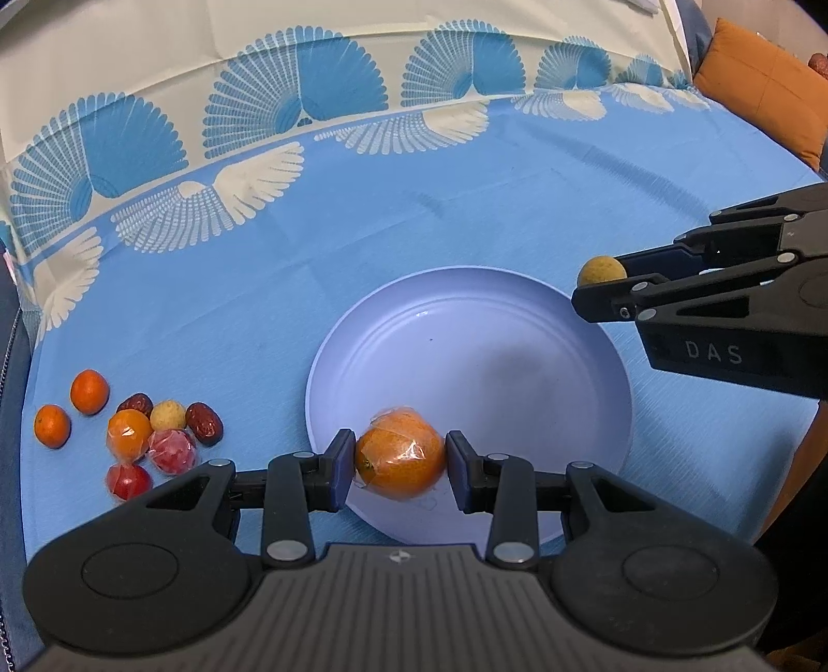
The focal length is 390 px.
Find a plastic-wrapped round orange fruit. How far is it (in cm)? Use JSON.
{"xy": [401, 459], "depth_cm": 13.7}
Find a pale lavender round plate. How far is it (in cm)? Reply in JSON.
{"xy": [466, 336], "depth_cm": 27.4}
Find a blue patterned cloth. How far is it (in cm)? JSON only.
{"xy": [258, 285], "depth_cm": 32.7}
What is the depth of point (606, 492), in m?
0.081
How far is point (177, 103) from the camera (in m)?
0.359
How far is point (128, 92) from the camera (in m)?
0.310
